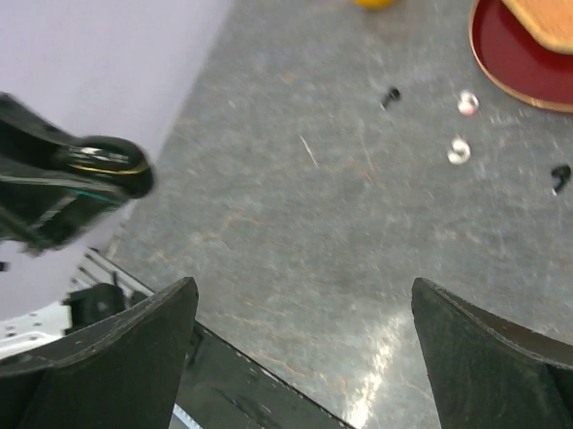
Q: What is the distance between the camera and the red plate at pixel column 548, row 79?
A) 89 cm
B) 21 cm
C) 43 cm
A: C
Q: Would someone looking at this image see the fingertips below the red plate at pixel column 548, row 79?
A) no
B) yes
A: B
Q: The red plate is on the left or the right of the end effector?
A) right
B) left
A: A
